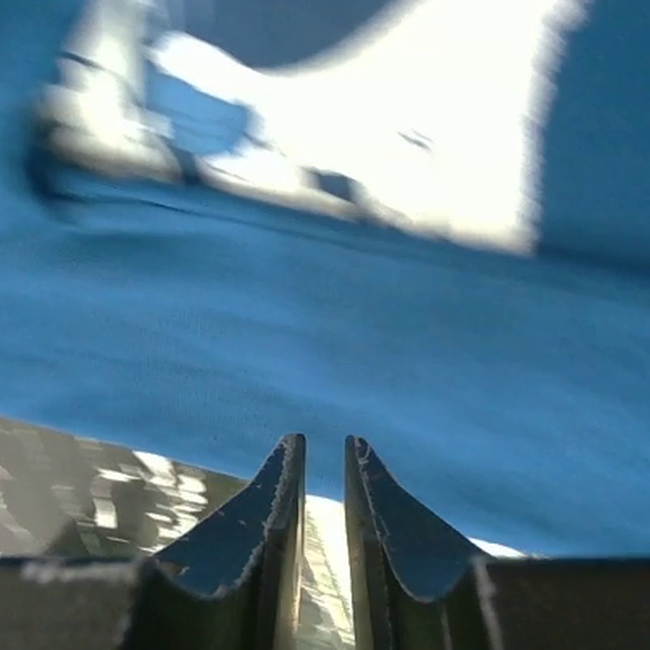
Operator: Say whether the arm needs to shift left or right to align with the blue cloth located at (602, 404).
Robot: right
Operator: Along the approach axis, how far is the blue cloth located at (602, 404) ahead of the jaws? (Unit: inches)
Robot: 0.6
